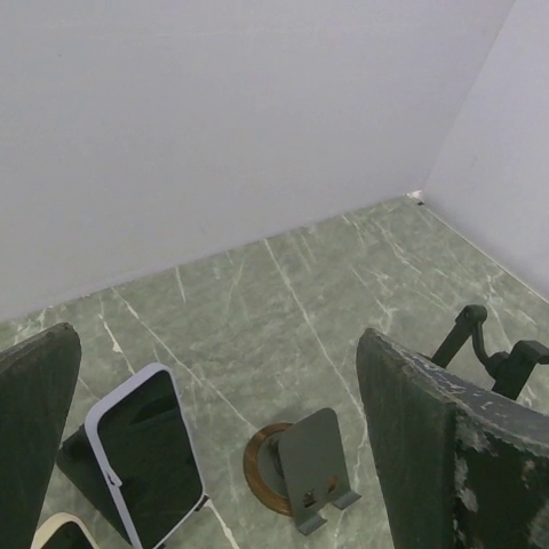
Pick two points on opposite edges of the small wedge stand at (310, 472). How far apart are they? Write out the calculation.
Physical size ≈ 9.2 cm
Edges: (252, 491), (345, 462)
Apparent size = √((345 − 252)² + (491 − 462)²) = 97 px
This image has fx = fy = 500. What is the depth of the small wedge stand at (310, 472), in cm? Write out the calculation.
Depth = focal length × physical size / apparent size = 500 × 9.2 / 97 = 47.4 cm
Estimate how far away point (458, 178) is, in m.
0.874
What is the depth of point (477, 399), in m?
0.091
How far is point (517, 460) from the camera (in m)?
0.063
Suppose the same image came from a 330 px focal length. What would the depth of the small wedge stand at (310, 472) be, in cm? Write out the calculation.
Depth = focal length × physical size / apparent size = 330 × 9.2 / 97 = 31.3 cm
